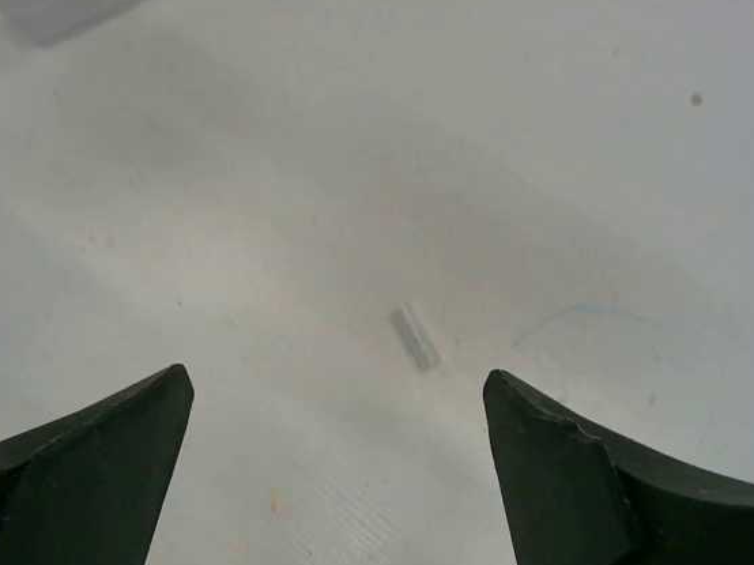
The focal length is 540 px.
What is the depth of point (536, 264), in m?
0.317
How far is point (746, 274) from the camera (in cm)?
29.8
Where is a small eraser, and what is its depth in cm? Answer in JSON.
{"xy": [407, 323], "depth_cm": 32.1}
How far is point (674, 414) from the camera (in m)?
0.289
